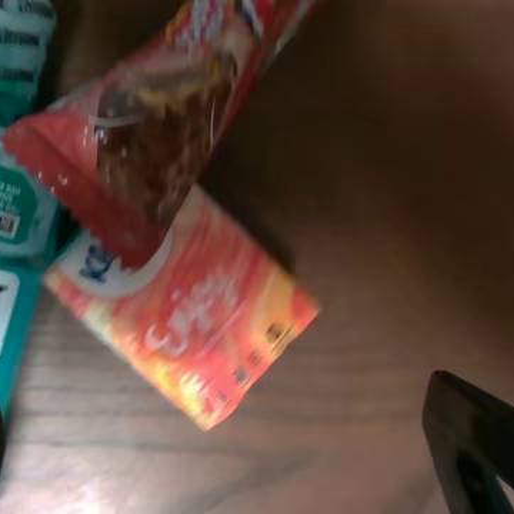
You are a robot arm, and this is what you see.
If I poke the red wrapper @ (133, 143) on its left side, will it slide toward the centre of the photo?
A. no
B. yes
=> B. yes
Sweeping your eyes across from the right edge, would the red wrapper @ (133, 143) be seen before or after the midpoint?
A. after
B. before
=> A. after
